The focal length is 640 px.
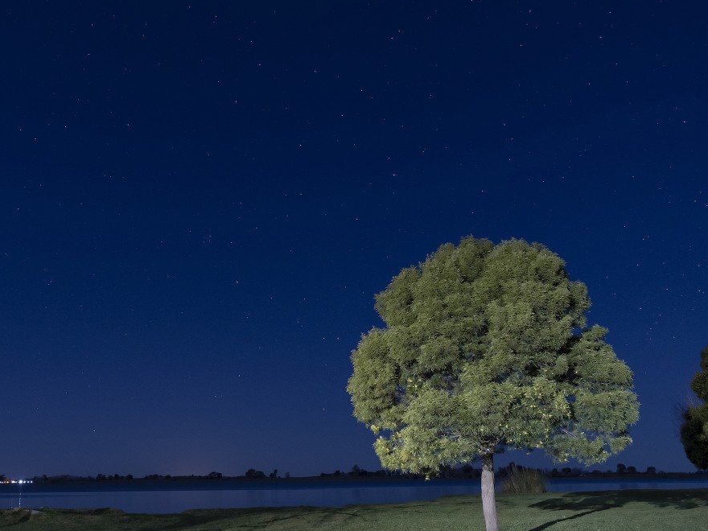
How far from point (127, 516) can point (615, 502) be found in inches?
1308

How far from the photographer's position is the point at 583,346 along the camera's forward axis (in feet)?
77.1

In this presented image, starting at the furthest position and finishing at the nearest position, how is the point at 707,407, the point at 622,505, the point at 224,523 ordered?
the point at 707,407, the point at 622,505, the point at 224,523

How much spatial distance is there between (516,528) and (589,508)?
1380cm

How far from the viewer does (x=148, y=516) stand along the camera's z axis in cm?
4038

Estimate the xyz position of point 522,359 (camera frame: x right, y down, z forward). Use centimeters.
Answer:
(571, 321, 2207)

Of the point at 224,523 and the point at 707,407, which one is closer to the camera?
the point at 224,523

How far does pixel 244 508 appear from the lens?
46.5 meters

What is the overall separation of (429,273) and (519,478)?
43.6 m

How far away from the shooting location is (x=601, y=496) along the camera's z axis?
172ft

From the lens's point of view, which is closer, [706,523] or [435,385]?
[435,385]

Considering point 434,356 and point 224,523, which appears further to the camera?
point 224,523

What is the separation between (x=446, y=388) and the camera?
24.1m

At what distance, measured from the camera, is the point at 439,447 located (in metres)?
21.9

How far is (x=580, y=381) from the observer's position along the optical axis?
2345cm

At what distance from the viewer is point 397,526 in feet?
106

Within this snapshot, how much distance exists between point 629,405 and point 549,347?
10.7 feet

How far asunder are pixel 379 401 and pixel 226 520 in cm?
1901

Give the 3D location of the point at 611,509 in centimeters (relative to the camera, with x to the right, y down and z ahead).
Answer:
(1545, 1475, 3912)

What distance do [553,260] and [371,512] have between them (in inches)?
1029

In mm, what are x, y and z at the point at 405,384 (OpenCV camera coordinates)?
(1983, 4618, 24722)

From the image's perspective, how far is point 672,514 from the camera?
34.9 m

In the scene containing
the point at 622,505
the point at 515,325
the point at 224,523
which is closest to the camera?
the point at 515,325
